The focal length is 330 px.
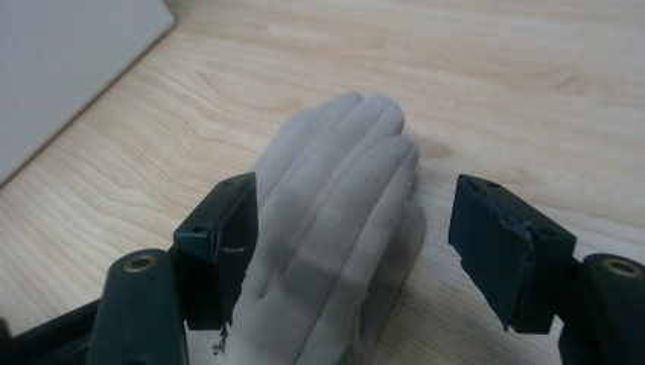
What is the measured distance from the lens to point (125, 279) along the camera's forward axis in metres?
0.06

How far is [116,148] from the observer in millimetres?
225

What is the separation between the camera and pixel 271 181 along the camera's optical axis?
15.9 cm

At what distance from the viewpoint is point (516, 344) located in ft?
0.38

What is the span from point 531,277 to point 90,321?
0.09 metres

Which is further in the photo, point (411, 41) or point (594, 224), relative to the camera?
point (411, 41)

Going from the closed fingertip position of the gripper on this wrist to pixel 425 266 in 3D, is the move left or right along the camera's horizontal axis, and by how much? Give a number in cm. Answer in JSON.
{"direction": "right", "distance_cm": 3.2}

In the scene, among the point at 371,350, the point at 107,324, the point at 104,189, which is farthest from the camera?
the point at 104,189

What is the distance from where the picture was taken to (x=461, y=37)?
0.652 feet

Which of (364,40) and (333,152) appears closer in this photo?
(333,152)

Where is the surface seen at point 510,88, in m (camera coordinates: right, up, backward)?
(0.098, 0.048, -0.171)

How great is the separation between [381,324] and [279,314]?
0.04m

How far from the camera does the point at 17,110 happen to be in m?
0.23

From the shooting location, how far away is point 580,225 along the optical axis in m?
0.13

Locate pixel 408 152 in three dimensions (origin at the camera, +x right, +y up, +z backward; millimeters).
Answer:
(37, 13, -143)

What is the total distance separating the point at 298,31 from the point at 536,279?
228 millimetres

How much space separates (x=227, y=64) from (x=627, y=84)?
0.23 meters

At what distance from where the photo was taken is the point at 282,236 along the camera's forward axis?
124 millimetres

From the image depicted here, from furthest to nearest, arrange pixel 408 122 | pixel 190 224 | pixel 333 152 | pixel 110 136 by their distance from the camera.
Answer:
1. pixel 110 136
2. pixel 408 122
3. pixel 333 152
4. pixel 190 224

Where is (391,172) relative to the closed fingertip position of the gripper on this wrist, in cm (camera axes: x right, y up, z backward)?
(1.9, 1.0, -2.1)

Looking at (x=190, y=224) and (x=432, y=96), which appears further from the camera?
(x=432, y=96)

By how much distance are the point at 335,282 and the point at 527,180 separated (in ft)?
0.33

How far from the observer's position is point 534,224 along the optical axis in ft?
0.23

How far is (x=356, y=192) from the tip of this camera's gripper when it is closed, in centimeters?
1.4

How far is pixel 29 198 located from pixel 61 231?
0.05 m

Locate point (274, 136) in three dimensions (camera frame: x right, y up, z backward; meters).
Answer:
(-0.026, 0.025, -0.180)

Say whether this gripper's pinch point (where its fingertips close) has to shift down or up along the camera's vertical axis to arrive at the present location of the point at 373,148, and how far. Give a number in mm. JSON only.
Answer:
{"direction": "up", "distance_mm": 21}
